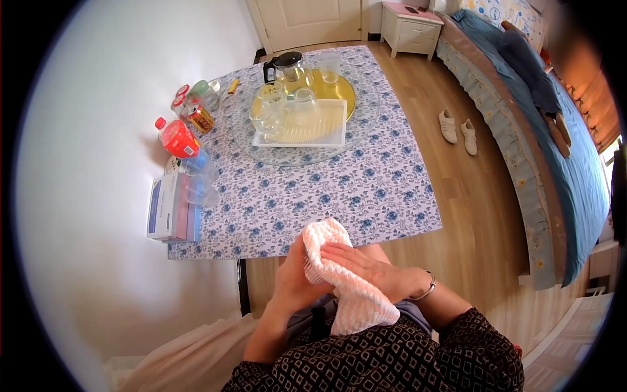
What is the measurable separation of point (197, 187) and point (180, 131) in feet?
0.56

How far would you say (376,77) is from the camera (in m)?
0.61

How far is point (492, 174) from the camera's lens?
107.0 cm

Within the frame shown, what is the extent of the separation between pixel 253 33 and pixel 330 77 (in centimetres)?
174.8

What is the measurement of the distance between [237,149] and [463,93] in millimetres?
1836

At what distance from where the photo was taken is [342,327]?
0.24 metres

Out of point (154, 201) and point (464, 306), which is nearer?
point (464, 306)

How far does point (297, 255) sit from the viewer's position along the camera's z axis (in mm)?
283

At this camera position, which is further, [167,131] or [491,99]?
[491,99]

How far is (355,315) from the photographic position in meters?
0.23

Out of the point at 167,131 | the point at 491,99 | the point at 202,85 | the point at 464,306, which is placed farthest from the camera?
the point at 491,99

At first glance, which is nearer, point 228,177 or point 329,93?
point 228,177

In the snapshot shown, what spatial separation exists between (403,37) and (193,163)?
6.421ft

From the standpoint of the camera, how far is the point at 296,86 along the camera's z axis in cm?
58.0

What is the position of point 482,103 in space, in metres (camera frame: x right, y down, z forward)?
(1.279, -0.744, 1.089)

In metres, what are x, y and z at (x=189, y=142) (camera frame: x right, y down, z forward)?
(-0.372, -0.153, 0.458)

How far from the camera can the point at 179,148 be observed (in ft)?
1.43

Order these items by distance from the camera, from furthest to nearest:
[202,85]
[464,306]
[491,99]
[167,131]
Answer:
1. [491,99]
2. [202,85]
3. [167,131]
4. [464,306]

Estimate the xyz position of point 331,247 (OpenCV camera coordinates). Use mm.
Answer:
(14, 77, 301)

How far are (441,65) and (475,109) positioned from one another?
0.70 m

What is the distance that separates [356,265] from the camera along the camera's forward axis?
262mm

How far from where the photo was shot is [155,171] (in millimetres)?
475

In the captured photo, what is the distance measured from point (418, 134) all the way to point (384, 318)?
131.9cm
